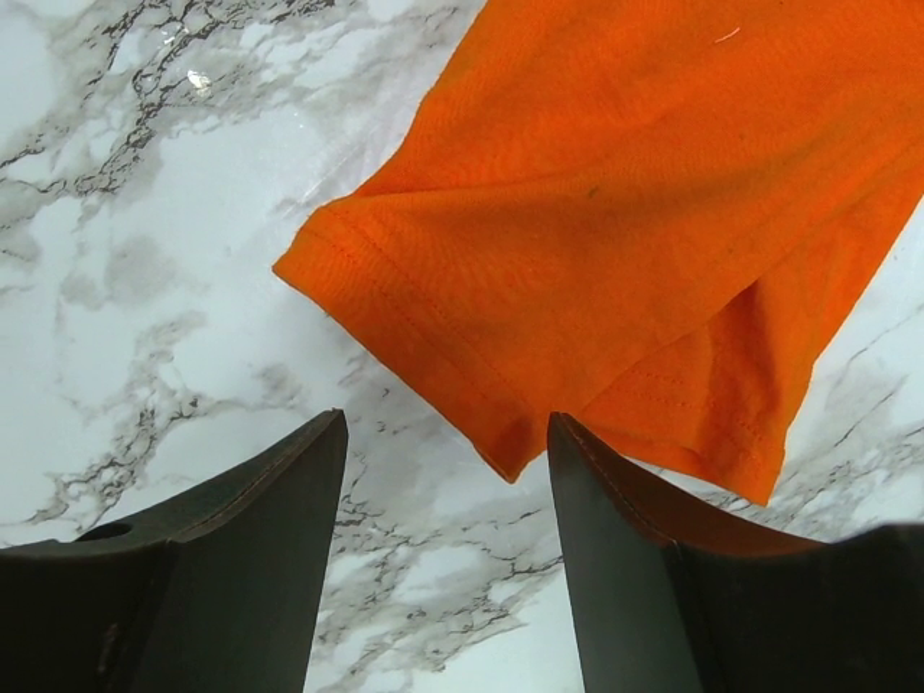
Q1. What's the sideways correction so the jaws line up with the orange cloth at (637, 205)? A rough figure will do.
A1. Right: 5 cm.

Q2. How far to go forward till I'm level with the orange cloth? A rough figure will do.
A2. 4 cm.

